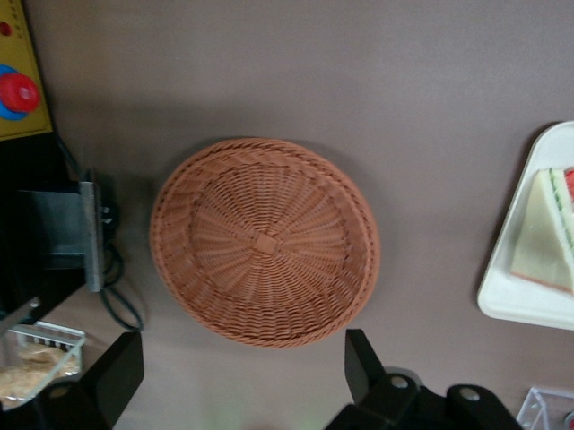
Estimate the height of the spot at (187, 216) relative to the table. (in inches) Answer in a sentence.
Measured up from the table, the spot at (187, 216) is at 0.8 in.
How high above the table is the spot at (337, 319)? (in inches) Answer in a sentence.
Measured up from the table, the spot at (337, 319) is at 2.3 in.
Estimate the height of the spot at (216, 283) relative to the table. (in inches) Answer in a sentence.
Relative to the table, the height of the spot at (216, 283) is 0.6 in.
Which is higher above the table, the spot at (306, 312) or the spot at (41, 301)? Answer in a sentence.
Of the spot at (306, 312) and the spot at (41, 301), the spot at (41, 301) is higher.
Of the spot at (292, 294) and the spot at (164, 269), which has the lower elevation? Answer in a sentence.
Of the spot at (292, 294) and the spot at (164, 269), the spot at (292, 294) is lower.
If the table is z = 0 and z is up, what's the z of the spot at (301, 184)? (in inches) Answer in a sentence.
Measured up from the table, the spot at (301, 184) is at 0.6 in.
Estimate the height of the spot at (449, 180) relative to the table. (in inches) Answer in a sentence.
Measured up from the table, the spot at (449, 180) is at 0.0 in.
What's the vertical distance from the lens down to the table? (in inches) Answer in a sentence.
The lens's height over the table is 17.1 in.
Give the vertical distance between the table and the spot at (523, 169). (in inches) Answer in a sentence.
Measured up from the table, the spot at (523, 169) is at 0.0 in.
